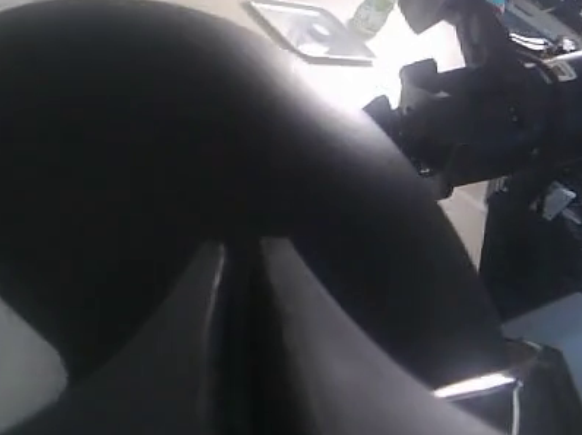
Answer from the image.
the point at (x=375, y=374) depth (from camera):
0.079 m
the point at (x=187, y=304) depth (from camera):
0.092 m
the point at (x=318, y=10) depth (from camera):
1.490 m
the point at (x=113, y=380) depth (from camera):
0.073 m
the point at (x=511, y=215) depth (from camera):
1.266 m
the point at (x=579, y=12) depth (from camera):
1.828 m
